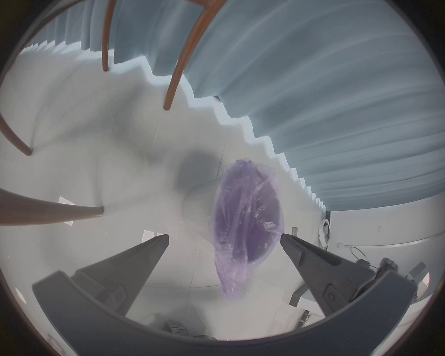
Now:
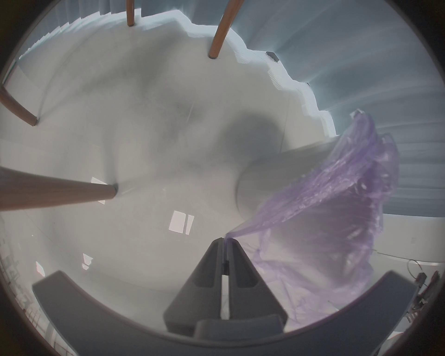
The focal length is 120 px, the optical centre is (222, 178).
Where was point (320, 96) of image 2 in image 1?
[257, 126]
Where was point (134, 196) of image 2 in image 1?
[115, 214]
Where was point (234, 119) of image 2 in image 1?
[180, 158]
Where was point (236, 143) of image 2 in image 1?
[181, 175]
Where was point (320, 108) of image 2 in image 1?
[256, 136]
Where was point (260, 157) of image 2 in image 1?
[200, 183]
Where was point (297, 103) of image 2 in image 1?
[237, 135]
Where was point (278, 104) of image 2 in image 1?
[217, 139]
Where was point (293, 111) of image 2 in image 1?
[231, 143]
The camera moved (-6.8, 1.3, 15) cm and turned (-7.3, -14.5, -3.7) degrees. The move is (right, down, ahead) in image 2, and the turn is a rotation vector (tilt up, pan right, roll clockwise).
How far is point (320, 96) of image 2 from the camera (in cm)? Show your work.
Same point in image 1: (257, 126)
Lens distortion: too large to triangulate
Depth by eye ≈ 38.3 cm
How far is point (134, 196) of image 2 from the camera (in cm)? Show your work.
Same point in image 1: (115, 214)
Lens distortion: too large to triangulate
Depth by eye ≈ 20.0 cm
